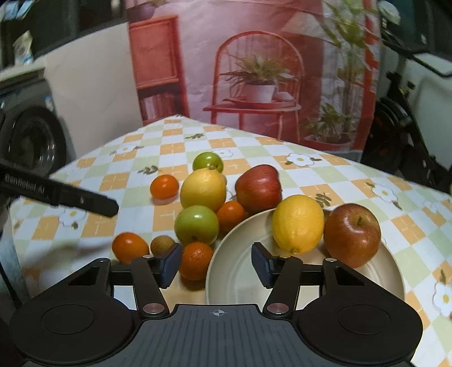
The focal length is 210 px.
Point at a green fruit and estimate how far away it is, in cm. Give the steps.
Position in the image: (197, 223)
Endpoints: (174, 225), (218, 224)
Size in the image = sqrt((218 - 174)^2 + (225 - 224)^2) = 44 px
Physical size: about 4.5 cm
Distance = focal length * physical size / size in the image = 210 * 4.5 / 44 = 21.5 cm
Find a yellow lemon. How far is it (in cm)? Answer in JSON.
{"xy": [297, 222], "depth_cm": 18.6}
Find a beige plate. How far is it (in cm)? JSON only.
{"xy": [233, 282], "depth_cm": 18.5}
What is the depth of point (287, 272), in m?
0.082
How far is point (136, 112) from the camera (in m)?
1.078
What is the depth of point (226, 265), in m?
0.194
